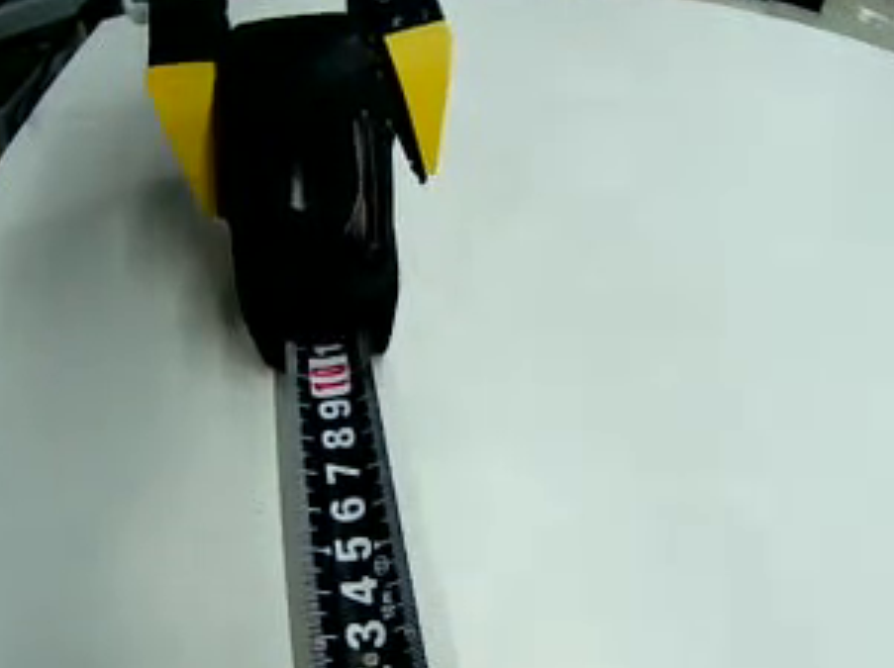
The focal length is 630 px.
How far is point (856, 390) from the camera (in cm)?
17.5
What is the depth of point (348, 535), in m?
0.137
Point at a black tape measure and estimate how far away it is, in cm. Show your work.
Location: (360, 604)
Opposite edges: (296, 574), (402, 555)
Span in pixels = sqrt((402 - 296)^2 + (574 - 555)^2) = 108 px
Physical span ≈ 2.3 cm
Depth = focal length * physical span / span in pixels = 630 * 2.3 / 108 = 13.4 cm
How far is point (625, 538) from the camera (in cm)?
14.8
